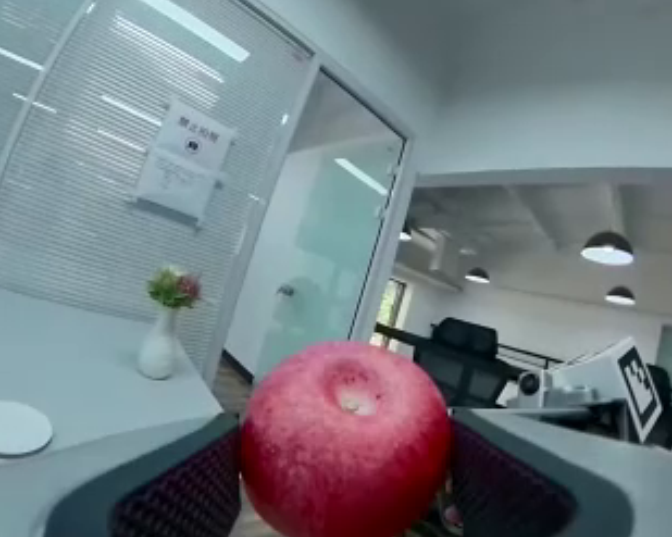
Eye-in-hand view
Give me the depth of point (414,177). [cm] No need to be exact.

Roughly 241 centimetres.

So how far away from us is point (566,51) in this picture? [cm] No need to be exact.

Roughly 172 centimetres.

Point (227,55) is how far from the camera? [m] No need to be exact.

Roughly 1.45 metres.

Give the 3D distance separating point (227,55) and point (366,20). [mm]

Roughly 1130 millimetres.

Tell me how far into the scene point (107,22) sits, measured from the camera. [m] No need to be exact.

Roughly 1.08 metres.

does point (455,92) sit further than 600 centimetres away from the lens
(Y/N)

N.

